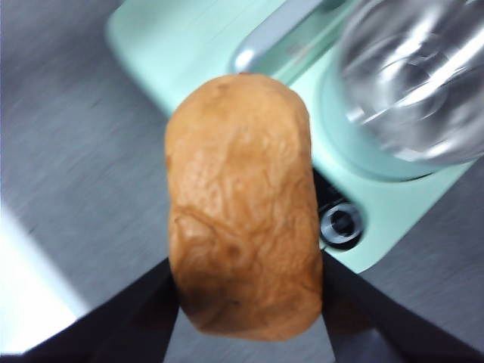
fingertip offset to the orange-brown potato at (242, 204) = 0 centimetres to the left, then 3 centimetres up, then 2 centimetres back.
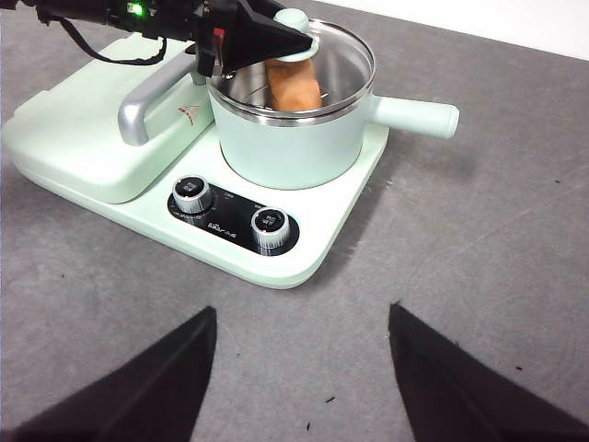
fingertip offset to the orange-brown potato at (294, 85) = 1 centimetre to the left, then 5 centimetres up, then 30 centimetres forward.
